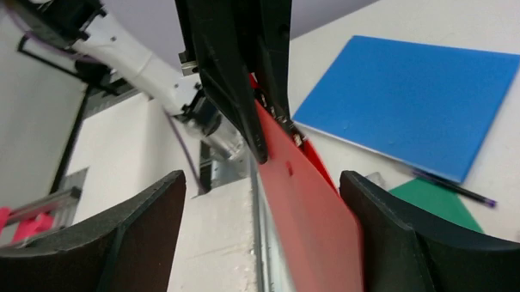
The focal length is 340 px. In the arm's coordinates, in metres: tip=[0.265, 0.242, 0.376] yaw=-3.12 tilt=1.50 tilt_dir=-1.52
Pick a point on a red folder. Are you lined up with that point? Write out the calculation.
Red folder: pixel (316, 235)
Where the gripper would land if lowered straight down: (304, 219)
Error right in the picture ≈ 0.006 m
Error up in the picture ≈ -0.010 m
Picture right, in the arm's axes = (cos(yaw), sin(yaw)) = (cos(-3.12), sin(-3.12)) = (-1.000, -0.022)
Picture up, in the arm's axes = (-sin(yaw), cos(yaw)) = (0.022, -1.000)
Move = error right × picture right + error up × picture up = 0.006 × (-1.000, -0.022) + (-0.010) × (0.022, -1.000) = (-0.006, 0.010) m
Target = tip + move = (0.265, 0.242) + (-0.006, 0.010) = (0.259, 0.252) m
Length of the move = √((-0.006)² + 0.010²) = 0.012 m
Lined up (within 0.02 m)? 0.012 < 0.02, so yes
